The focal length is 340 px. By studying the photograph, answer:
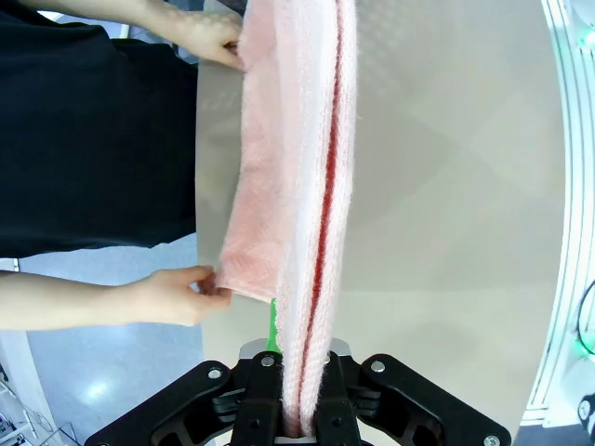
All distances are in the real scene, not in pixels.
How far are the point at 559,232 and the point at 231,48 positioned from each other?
1.852ft

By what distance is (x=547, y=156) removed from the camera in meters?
0.389

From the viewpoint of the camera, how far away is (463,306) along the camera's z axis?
449 mm

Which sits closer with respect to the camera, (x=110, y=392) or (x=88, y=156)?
(x=88, y=156)

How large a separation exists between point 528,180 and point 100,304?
2.015ft

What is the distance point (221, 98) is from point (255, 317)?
1.230ft

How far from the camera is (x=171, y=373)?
1769mm

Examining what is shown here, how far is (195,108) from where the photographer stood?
0.585 meters

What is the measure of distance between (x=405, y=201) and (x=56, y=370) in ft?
10.262

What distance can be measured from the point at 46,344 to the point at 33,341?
28.3 centimetres

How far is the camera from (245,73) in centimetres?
48.3

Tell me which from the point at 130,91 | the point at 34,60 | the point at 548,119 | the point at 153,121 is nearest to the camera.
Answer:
the point at 34,60

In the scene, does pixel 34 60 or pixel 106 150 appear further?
pixel 106 150

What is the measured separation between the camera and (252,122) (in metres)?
0.487

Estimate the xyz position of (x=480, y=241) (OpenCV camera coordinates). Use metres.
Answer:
(0.261, 0.018, 0.434)

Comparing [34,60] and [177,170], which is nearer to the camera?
[34,60]

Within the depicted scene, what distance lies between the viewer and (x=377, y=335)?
49.2cm

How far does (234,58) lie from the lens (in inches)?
18.10

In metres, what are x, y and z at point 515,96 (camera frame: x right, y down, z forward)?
(0.318, -0.193, 0.394)

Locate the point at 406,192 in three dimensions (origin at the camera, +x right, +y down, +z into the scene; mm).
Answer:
(155, -51, 460)

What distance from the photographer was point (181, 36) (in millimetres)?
413

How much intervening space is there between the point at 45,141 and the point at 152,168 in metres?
0.198

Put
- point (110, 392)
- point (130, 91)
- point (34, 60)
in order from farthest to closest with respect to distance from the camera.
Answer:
point (110, 392) > point (130, 91) > point (34, 60)
